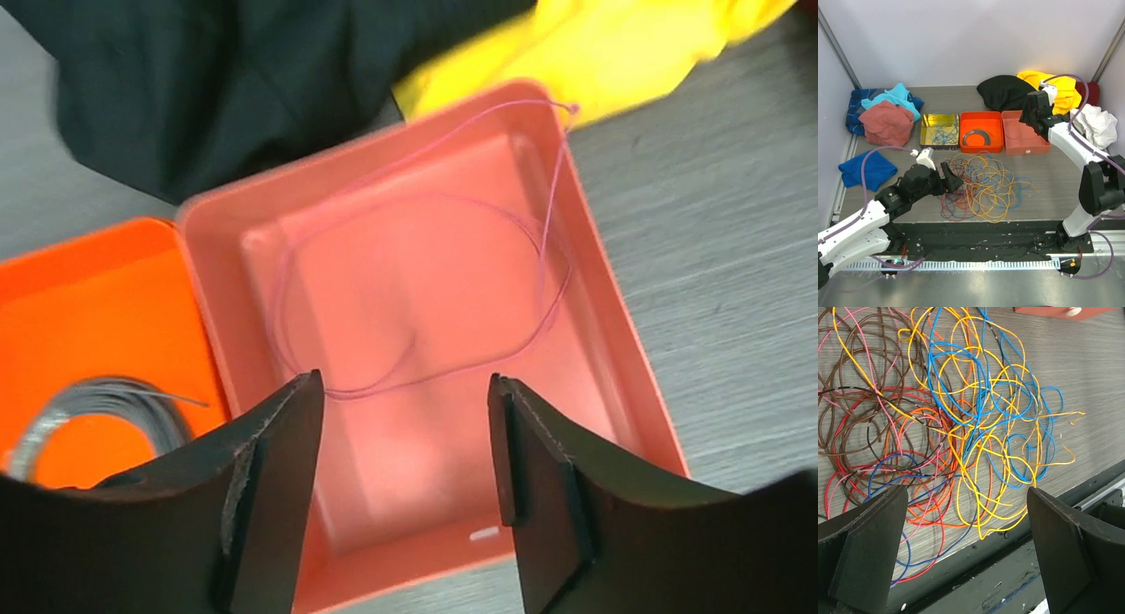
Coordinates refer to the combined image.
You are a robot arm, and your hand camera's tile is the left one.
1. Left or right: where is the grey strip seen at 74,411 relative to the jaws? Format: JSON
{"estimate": "left"}
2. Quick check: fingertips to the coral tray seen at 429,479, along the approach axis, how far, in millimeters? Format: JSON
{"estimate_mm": 42}
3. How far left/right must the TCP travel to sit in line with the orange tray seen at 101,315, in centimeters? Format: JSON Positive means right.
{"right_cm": -19}
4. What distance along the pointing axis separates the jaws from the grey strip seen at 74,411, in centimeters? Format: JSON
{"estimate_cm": 8}
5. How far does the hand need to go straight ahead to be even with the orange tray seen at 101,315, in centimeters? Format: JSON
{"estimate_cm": 13}
